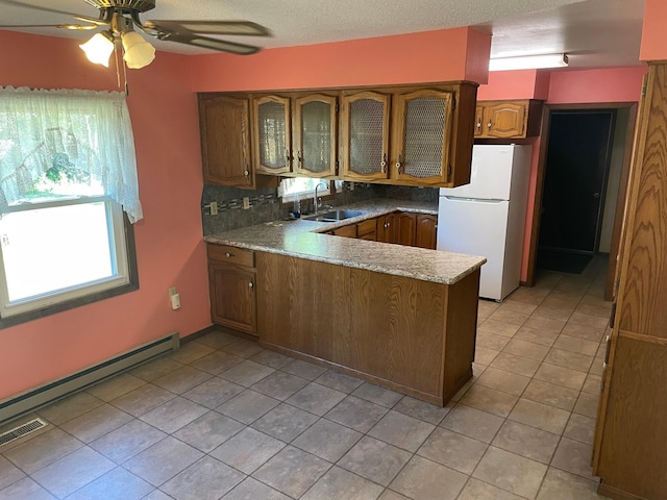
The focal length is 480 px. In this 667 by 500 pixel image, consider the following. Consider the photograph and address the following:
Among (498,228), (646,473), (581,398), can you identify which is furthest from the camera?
(498,228)

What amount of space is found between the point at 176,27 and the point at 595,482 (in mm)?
2987

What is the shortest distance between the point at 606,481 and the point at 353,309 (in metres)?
1.68

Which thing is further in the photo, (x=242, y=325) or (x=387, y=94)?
(x=242, y=325)

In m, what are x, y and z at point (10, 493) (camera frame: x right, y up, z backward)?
(-1.56, -1.18, -2.34)

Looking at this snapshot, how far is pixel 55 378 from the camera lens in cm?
311

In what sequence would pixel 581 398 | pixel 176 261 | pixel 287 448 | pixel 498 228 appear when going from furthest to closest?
pixel 498 228 → pixel 176 261 → pixel 581 398 → pixel 287 448

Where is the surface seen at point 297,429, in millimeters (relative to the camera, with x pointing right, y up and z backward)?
(-210, -1052, -2828)

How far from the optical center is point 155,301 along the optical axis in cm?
369

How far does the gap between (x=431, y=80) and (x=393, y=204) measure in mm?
2795

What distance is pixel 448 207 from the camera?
4941 mm

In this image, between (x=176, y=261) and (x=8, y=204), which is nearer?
(x=8, y=204)

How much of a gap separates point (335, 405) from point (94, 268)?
73.6 inches

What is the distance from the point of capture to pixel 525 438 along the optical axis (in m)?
2.76

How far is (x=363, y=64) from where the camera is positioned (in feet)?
9.72

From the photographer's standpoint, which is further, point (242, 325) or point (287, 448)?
point (242, 325)

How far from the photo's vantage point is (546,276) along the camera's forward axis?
18.9 ft

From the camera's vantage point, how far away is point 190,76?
12.0 ft

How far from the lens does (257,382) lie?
11.0 ft

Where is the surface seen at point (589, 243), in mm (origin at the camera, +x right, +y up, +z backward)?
(3587, 95, -6777)

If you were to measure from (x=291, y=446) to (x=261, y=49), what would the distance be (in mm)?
2553

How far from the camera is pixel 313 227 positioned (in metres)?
4.22

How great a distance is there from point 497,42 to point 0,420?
12.5 ft
